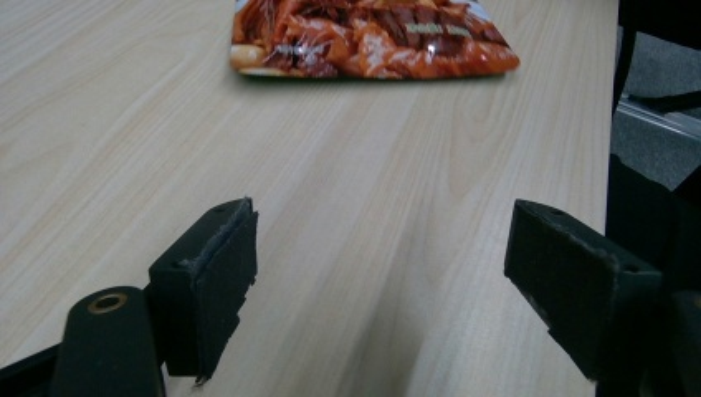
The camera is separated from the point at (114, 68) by 7.3 in.
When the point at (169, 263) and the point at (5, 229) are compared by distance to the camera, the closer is the point at (169, 263).
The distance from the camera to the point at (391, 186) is 6.5 in.
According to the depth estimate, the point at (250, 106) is 7.1 in from the camera.
